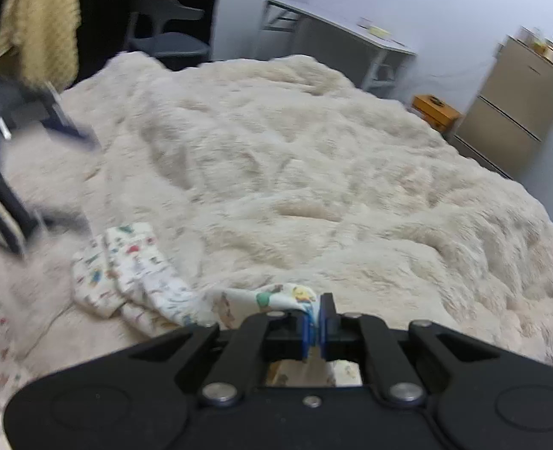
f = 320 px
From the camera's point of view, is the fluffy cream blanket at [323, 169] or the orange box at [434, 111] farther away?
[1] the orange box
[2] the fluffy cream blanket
1
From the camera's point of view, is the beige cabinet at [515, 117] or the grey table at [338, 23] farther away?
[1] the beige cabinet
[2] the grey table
2
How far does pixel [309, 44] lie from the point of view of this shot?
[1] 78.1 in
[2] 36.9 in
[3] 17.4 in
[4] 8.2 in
1
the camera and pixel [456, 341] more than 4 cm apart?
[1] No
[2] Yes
2
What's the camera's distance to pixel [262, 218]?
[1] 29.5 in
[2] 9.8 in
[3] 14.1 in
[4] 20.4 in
4
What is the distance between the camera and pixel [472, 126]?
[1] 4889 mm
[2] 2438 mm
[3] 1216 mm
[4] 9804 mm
3
